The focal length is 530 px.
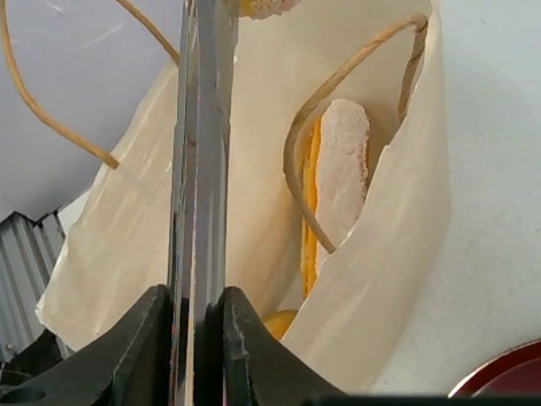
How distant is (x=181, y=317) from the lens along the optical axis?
0.12m

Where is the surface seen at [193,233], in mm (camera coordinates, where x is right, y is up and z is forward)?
(-19, -7, 126)

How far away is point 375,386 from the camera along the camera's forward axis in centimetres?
48.9

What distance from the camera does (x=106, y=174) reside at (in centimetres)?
29.7

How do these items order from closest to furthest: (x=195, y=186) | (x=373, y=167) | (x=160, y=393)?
(x=160, y=393) → (x=195, y=186) → (x=373, y=167)

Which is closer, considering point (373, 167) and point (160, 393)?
point (160, 393)

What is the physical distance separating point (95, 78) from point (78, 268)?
445 mm

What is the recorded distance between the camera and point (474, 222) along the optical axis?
20.86 inches

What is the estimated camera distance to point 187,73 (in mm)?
144

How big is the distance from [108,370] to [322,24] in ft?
1.08

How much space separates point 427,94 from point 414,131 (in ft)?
0.07

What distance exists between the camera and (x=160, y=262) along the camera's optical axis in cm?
35.5

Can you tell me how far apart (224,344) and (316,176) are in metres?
0.35

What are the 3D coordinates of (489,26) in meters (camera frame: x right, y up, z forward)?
(0.243, 0.197, 0.627)

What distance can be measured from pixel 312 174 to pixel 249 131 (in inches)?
3.04

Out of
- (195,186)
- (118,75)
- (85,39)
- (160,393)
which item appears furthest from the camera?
(118,75)

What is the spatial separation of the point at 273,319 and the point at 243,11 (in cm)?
39.6

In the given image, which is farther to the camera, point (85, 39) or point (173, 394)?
point (85, 39)

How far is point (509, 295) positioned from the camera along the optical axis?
48.9cm

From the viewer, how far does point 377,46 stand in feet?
1.18

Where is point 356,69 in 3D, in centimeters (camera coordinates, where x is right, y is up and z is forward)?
(6.2, 9.8, 40.3)

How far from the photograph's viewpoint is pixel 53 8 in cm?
57.8
